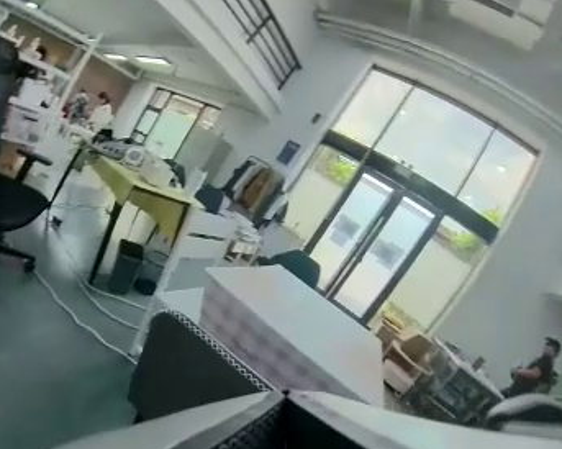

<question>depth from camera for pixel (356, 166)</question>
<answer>about 13.7 feet</answer>
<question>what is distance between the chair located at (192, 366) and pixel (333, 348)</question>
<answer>about 1.7 feet</answer>
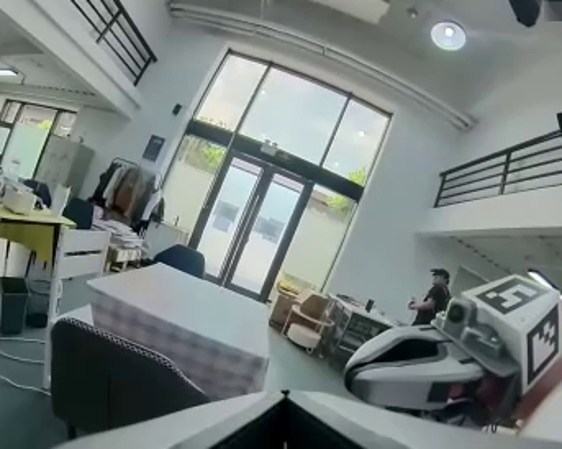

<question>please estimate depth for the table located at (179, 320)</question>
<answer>about 2.5 feet</answer>
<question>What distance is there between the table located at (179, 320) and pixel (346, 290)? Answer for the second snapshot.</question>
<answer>about 11.8 feet</answer>
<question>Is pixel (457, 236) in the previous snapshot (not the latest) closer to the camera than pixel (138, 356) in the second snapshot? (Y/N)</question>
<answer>N</answer>
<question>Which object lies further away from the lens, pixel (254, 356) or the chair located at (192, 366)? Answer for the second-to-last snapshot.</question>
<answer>pixel (254, 356)</answer>
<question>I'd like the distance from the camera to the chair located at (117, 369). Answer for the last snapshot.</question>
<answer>about 1.3 feet</answer>
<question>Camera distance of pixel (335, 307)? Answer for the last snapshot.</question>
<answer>about 10.4 feet</answer>
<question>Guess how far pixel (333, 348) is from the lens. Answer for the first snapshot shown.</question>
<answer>about 2.4 feet</answer>
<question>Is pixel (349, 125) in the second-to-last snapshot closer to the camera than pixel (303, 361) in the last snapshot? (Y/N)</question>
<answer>N</answer>
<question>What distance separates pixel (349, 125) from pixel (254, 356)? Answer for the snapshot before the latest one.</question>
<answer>about 14.6 feet</answer>
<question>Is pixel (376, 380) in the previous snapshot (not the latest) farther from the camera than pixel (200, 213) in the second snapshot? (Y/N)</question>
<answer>N</answer>
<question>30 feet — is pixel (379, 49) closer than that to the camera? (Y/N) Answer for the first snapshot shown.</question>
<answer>Y</answer>
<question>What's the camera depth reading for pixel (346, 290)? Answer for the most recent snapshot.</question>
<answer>about 13.0 feet</answer>
